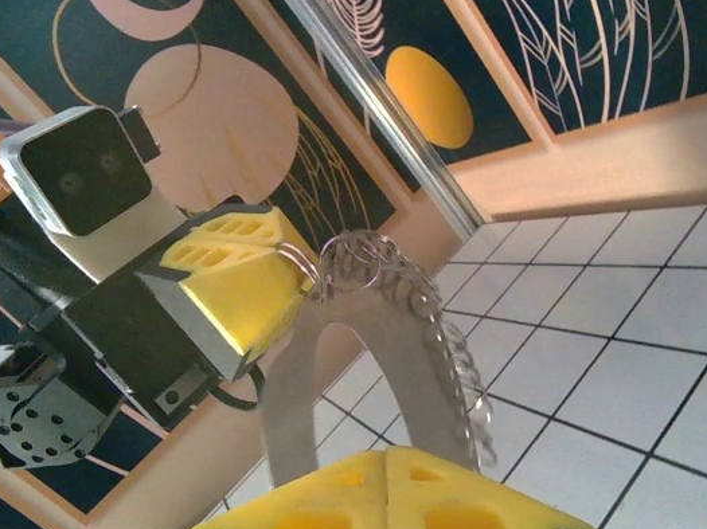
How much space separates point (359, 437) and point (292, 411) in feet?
1.64

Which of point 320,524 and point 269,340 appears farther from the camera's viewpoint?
point 269,340

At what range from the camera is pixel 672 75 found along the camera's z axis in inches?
20.25

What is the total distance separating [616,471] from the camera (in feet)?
1.25

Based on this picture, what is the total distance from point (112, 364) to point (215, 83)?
2.217 ft

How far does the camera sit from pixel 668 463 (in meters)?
0.36

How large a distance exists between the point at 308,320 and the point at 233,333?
0.03m

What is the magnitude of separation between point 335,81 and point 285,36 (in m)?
0.10

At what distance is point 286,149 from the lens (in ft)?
2.79

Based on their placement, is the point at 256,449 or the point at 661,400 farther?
the point at 256,449

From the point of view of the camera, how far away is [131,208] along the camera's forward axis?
0.762 ft

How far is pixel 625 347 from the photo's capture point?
473 millimetres

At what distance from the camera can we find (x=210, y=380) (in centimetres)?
24.1

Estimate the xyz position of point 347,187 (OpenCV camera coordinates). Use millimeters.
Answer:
(-9, -128, 890)

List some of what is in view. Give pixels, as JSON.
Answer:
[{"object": "hoop", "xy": [418, 344]}]

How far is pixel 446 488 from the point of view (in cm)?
7.3

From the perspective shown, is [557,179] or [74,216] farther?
[557,179]

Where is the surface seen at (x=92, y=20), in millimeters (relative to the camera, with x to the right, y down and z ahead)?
(-354, -330, 740)
